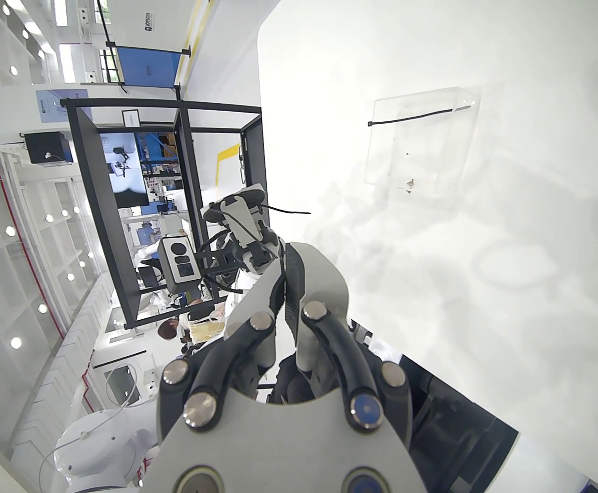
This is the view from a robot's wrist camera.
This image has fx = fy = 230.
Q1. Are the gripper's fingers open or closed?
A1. The gripper's fingers are closed, with their tips together.

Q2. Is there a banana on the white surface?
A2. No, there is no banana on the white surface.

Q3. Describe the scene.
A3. A grey and black gripper points toward a white surface holding a clear, shallow box with a thin black strip across it. Beyond the surface, the view is turned sideways and shows a bright indoor workspace with a dark metal frame, equipment and ceiling lights.

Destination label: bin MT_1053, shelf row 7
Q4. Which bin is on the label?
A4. The bin on the label is MT_1053.

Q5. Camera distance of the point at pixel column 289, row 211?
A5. 0.549 m

